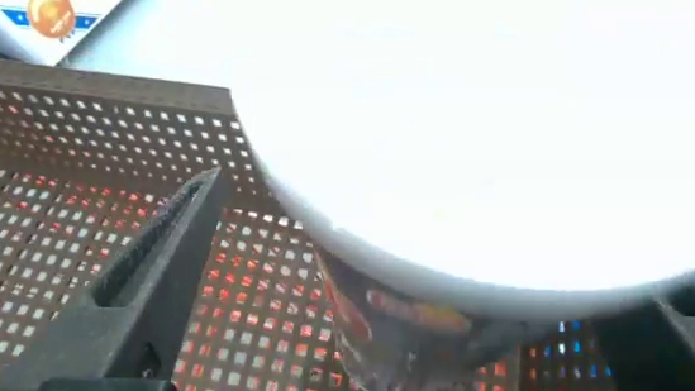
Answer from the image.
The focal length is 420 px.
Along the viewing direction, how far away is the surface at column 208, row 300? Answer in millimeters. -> approximately 252 millimeters
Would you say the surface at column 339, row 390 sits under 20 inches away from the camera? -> yes
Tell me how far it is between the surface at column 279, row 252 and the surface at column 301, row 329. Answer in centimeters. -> approximately 5.2 centimeters
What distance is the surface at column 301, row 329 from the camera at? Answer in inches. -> approximately 9.5 inches
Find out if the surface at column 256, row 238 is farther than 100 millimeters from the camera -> yes
